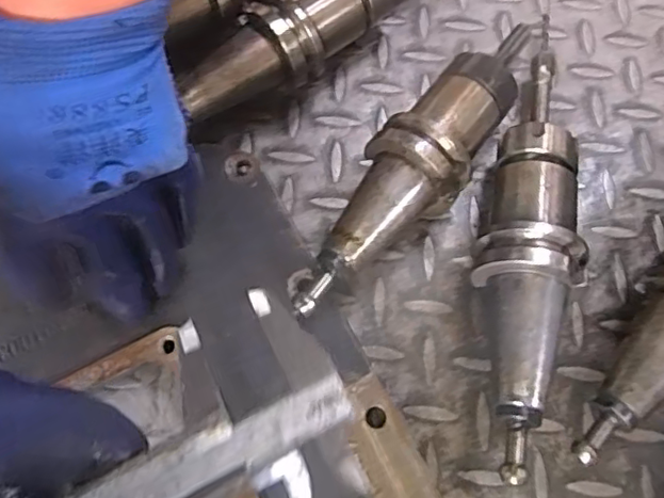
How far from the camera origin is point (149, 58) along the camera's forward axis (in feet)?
0.819

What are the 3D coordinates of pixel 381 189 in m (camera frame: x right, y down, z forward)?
(0.028, -0.034, 0.346)

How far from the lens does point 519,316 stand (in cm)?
32.8

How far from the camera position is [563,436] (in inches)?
14.23

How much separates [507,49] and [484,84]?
2.24 inches

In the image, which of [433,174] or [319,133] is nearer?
[433,174]

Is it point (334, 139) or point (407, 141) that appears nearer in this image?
point (407, 141)

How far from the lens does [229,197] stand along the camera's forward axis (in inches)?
14.82

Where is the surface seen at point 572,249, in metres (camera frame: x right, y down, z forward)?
(0.131, -0.001, 0.338)

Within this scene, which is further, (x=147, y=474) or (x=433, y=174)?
(x=433, y=174)

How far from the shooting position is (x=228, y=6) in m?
0.392

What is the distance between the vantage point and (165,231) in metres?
0.314

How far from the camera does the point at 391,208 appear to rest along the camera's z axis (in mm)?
348

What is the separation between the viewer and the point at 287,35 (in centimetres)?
36.9

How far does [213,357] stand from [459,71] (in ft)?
0.729

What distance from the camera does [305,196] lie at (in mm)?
399

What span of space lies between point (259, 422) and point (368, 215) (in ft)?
0.526

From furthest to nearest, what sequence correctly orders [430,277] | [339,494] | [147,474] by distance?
[430,277]
[339,494]
[147,474]

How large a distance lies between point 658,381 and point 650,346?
0.019m

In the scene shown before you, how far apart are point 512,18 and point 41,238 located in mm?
352

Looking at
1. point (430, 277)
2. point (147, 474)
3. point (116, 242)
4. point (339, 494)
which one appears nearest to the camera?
point (147, 474)

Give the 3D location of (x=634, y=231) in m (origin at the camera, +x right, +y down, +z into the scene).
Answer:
(0.194, -0.012, 0.397)

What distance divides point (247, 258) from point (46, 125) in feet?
0.499
